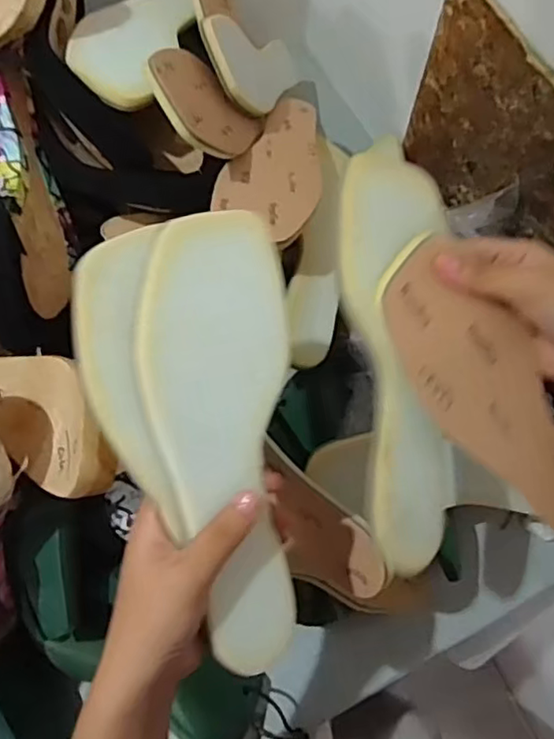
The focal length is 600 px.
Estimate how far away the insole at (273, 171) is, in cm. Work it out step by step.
Edges: (309, 103), (251, 212)
True size ≈ 11.3 cm
Size in pixels = √((309 − 251)² + (212 − 103)²) = 123 px
Distance from the camera = focal length × true size ÷ size in pixels = 600 × 11.3 ÷ 123 = 55.1 cm
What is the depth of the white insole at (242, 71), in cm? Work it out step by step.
Edges: (215, 14), (265, 115)
True size ≈ 11.1 cm
Size in pixels = √((265 − 215)² + (115 − 14)²) = 113 px
Distance from the camera = focal length × true size ÷ size in pixels = 600 × 11.1 ÷ 113 = 58.9 cm
